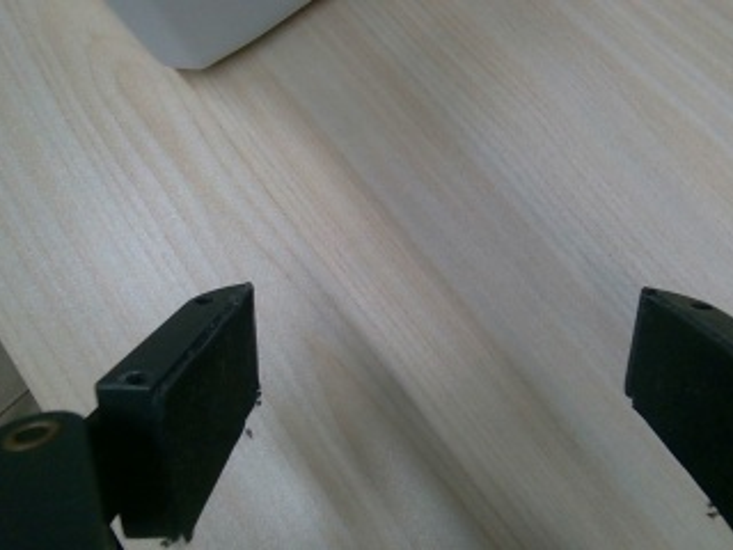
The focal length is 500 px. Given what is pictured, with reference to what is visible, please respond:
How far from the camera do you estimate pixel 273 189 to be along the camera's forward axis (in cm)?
14.5

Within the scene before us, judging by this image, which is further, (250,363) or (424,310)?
(424,310)

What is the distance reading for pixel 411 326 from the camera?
134 mm

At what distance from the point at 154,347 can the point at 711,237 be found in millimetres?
140

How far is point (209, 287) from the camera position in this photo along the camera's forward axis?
141 mm

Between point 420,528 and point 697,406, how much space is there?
0.075 meters

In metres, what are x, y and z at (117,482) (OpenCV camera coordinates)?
(-0.033, 0.027, 0.067)

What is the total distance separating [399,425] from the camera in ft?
0.425

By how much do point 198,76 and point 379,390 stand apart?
109 millimetres

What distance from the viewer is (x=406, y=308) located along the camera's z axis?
5.33 inches

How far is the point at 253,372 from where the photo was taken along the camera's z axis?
9.7cm

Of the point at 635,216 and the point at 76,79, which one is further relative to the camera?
the point at 76,79

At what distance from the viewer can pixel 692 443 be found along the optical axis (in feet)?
0.255

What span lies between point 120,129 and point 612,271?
149 millimetres

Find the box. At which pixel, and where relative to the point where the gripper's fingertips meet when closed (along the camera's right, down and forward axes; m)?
[207, 28], offset (-0.058, -0.073, 0.024)

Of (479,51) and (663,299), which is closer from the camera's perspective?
(663,299)

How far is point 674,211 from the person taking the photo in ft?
0.438

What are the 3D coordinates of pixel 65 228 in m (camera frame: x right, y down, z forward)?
(-0.087, -0.014, 0.149)
